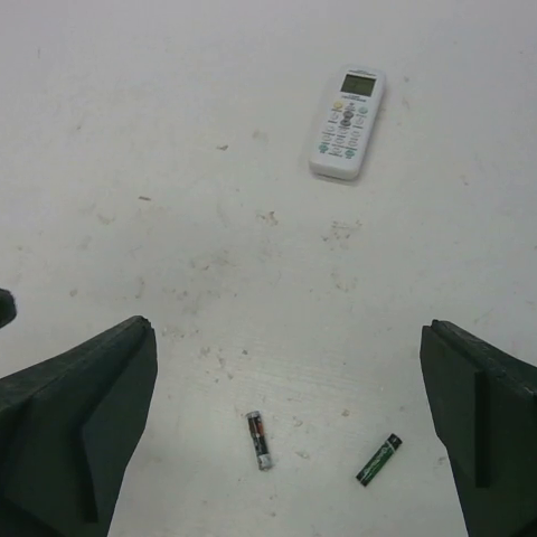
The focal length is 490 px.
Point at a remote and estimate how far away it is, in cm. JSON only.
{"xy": [338, 150], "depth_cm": 45.3}
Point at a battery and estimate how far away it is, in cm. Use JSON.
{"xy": [394, 442], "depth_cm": 35.7}
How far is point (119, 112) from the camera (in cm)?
51.8
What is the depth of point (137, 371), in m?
0.133
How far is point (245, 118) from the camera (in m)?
0.504
